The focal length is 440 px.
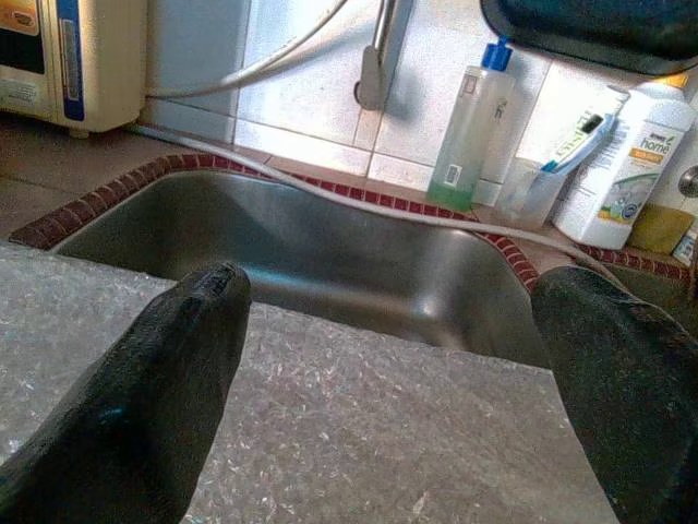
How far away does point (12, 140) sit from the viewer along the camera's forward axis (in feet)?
1.358

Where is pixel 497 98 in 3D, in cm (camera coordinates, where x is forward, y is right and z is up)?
(50.7, 17.6, 18.5)

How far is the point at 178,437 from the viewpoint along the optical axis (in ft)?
0.220

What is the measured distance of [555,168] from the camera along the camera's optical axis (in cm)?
52.1

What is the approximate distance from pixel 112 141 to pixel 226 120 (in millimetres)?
147

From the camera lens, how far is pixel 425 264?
549 millimetres

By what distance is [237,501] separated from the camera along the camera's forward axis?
139 millimetres

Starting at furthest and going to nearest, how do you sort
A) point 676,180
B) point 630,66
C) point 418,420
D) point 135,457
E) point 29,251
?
1. point 676,180
2. point 630,66
3. point 29,251
4. point 418,420
5. point 135,457

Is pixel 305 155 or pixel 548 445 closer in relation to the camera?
pixel 548 445

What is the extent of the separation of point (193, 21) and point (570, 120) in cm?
49.5

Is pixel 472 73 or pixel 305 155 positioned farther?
pixel 305 155

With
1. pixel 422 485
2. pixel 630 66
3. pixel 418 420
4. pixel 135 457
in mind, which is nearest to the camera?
pixel 135 457

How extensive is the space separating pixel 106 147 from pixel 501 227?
44.8cm

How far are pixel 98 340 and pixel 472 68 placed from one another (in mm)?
490

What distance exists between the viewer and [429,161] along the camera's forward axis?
0.596 m

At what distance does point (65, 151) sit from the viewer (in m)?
0.422

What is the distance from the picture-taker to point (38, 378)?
0.158 metres

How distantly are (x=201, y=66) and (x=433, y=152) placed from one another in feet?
1.051

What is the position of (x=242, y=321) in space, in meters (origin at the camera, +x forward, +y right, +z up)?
(0.097, -0.023, -0.014)

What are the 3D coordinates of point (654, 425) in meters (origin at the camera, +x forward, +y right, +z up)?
(0.064, 0.046, -0.025)

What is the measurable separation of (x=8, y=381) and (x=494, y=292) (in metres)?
0.433

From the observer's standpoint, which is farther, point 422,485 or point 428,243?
point 428,243

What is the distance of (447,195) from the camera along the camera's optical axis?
55.5cm
